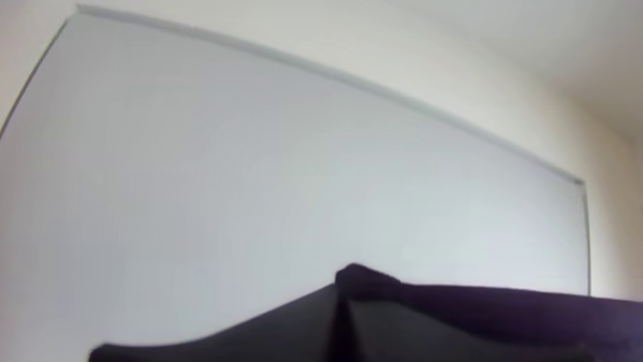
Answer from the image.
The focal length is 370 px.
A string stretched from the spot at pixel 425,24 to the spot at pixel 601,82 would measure 79.9cm.
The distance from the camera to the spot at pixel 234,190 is 78.5cm.
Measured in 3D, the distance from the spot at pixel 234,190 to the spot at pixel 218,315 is 26.5cm.
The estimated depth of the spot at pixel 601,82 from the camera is 115.5cm.
